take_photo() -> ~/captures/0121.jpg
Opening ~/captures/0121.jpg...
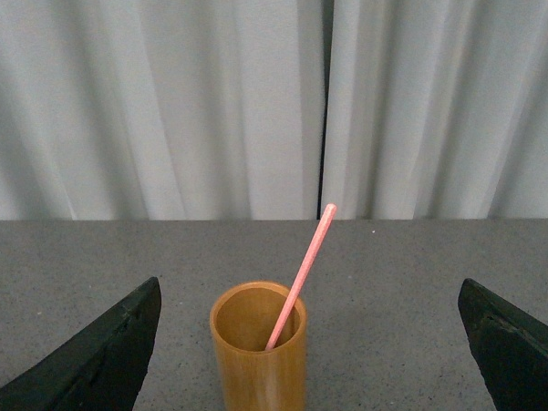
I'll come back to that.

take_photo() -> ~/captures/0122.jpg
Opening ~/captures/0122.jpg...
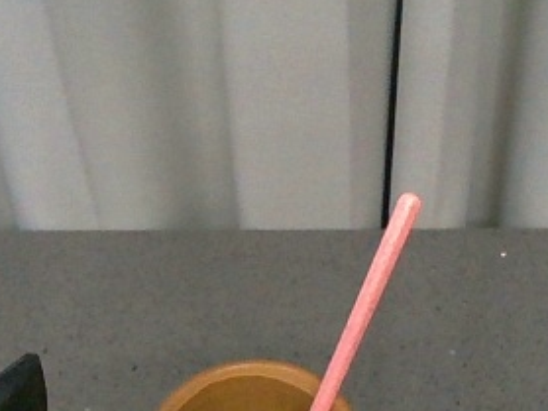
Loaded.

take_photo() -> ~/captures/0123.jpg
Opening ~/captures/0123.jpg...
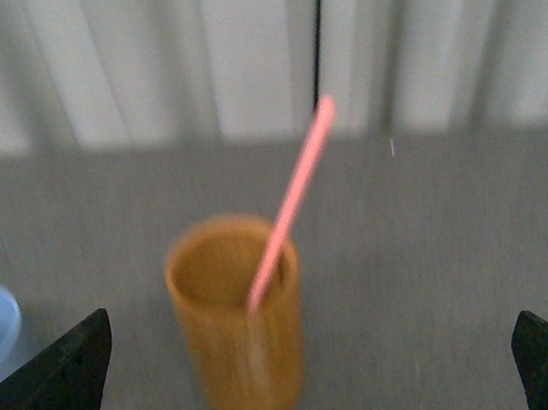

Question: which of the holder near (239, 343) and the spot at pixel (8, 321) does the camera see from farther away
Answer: The spot at pixel (8, 321)

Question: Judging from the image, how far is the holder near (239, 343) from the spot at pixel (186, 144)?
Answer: 0.330 metres

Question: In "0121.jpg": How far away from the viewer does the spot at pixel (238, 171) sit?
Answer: 0.660 metres

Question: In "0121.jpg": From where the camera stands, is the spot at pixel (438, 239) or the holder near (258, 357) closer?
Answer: The holder near (258, 357)

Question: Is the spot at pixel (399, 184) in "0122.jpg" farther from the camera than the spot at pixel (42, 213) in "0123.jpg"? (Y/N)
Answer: Y

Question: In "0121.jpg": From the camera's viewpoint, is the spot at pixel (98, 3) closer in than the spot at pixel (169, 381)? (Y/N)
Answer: N

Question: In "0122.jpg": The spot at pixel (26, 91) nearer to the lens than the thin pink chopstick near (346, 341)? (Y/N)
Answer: N

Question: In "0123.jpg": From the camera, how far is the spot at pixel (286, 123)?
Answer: 0.575 metres

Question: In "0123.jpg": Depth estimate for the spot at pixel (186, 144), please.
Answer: 0.556 metres

